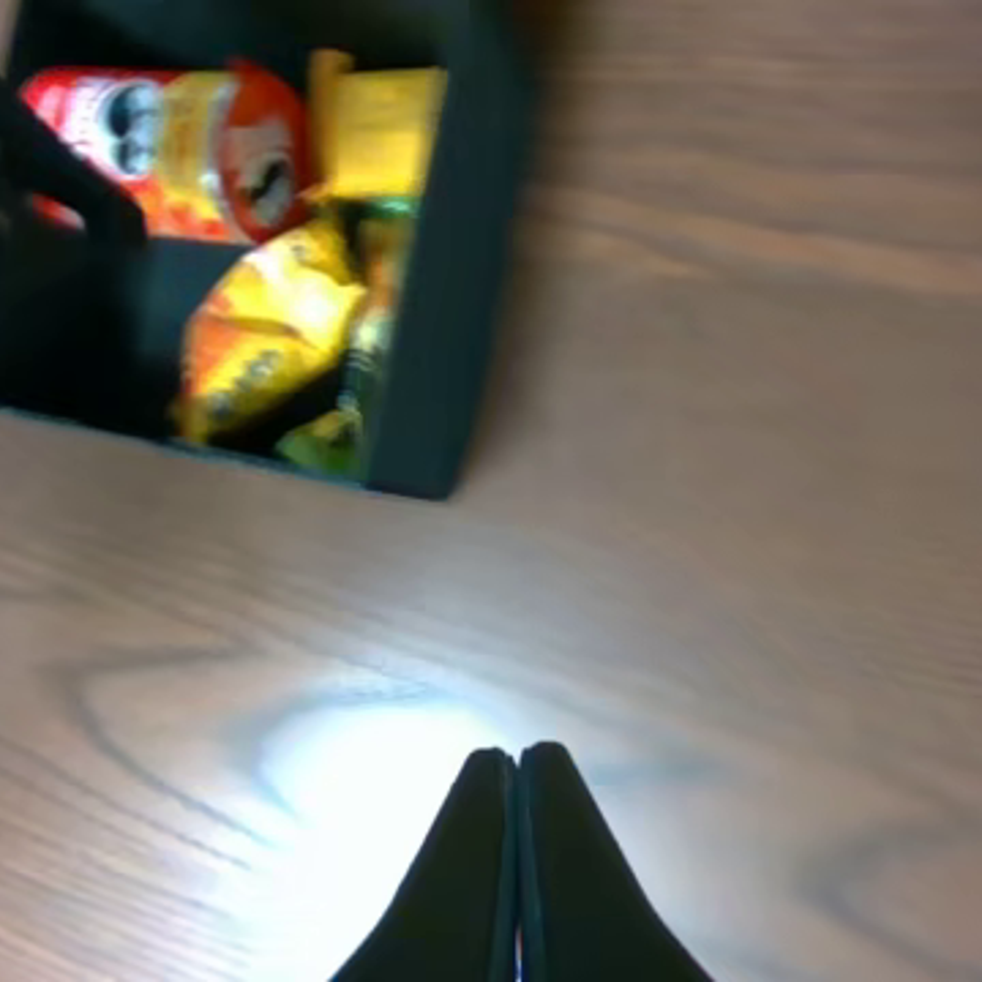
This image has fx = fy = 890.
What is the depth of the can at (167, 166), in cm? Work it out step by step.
Actual size ≈ 6.1 cm
Opposite edges: (165, 71), (170, 235)
Size in the image = √((170 - 165)² + (235 - 71)²) = 164 px
Distance from the camera = focal length × actual size / size in the image = 890 × 6.1 / 164 = 33.1 cm
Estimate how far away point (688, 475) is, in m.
0.34
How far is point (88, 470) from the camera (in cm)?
41.6
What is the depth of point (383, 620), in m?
0.37
